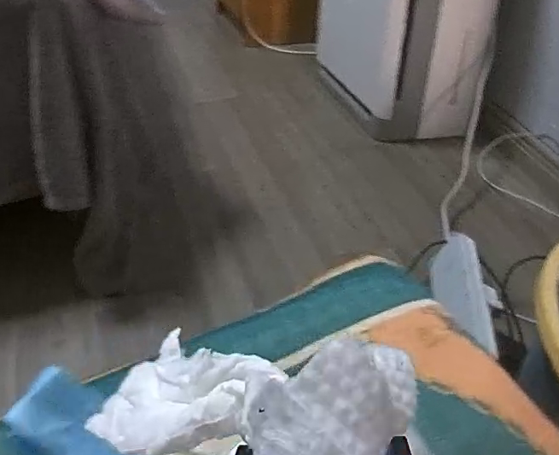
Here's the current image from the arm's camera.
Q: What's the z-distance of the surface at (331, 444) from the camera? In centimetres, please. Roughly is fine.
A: Roughly 10 centimetres.
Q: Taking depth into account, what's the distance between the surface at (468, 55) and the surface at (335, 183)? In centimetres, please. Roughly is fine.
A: Roughly 40 centimetres.
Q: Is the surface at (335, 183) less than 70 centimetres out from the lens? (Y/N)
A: N.
